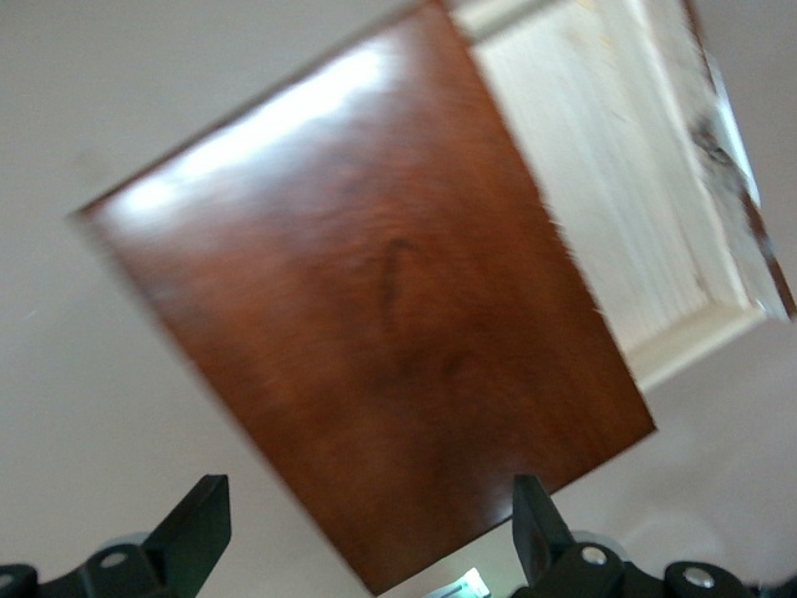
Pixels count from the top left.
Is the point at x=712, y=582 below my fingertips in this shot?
yes
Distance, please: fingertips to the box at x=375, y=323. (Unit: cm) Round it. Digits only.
16
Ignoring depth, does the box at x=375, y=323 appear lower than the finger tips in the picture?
no
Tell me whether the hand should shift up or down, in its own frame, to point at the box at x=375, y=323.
up
